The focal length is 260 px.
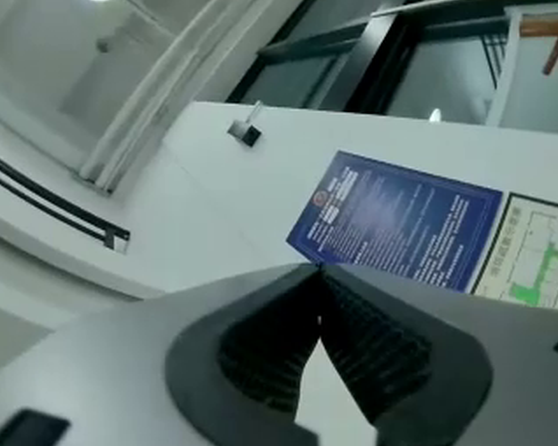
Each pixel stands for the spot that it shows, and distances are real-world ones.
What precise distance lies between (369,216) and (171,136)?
7.414 feet

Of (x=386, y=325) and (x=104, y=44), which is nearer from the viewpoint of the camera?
(x=386, y=325)

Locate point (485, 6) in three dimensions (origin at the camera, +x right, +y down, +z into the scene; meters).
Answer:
(0.997, -0.972, 0.743)

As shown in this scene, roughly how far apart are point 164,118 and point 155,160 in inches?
24.04

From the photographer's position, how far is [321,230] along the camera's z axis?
2.209ft

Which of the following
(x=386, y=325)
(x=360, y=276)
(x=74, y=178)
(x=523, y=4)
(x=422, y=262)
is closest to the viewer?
(x=386, y=325)

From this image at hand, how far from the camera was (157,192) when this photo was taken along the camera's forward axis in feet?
6.114

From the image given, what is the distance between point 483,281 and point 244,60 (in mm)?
3001

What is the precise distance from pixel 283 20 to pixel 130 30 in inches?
77.24

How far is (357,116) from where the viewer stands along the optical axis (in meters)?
0.728

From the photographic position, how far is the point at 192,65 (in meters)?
2.532

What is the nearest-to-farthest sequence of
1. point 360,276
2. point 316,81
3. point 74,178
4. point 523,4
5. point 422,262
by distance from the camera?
1. point 360,276
2. point 422,262
3. point 523,4
4. point 316,81
5. point 74,178

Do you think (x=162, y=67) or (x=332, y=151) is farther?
(x=162, y=67)

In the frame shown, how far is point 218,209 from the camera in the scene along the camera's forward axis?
43.58 inches

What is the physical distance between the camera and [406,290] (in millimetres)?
86

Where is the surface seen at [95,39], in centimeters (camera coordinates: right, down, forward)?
(-235.9, -200.2, 243.2)

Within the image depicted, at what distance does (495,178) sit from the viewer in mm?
400

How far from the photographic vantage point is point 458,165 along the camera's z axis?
0.461 m

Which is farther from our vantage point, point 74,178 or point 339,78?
point 74,178

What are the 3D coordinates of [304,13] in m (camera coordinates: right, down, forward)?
(0.252, -2.536, 2.552)

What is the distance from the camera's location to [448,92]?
0.960 metres

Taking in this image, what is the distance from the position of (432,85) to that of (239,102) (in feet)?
7.034

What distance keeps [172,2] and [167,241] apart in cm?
317.1
